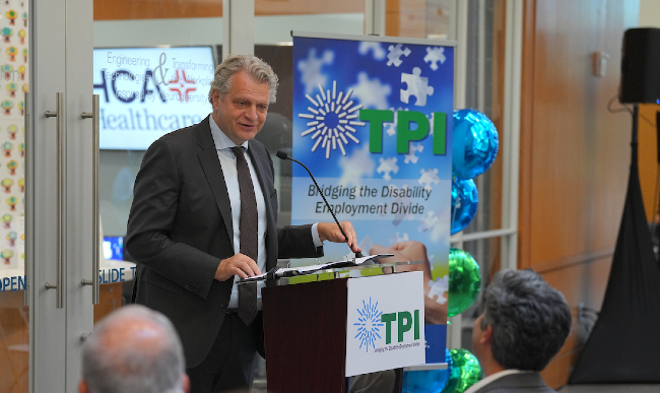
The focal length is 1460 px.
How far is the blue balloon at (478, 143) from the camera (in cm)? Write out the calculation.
Edges: (472, 109), (472, 178)
Real size: about 36.5 cm
Size in the image = 178 - 109 = 69 px
Distance = focal length * real size / size in the image = 1460 * 36.5 / 69 = 772.3 cm
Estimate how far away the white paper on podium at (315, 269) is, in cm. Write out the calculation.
Edges: (240, 278), (376, 260)
Real size: about 34.3 cm
Size in the image = sqrt((376 - 240)^2 + (278 - 260)^2) = 137 px
Distance = focal length * real size / size in the image = 1460 * 34.3 / 137 = 365.5 cm
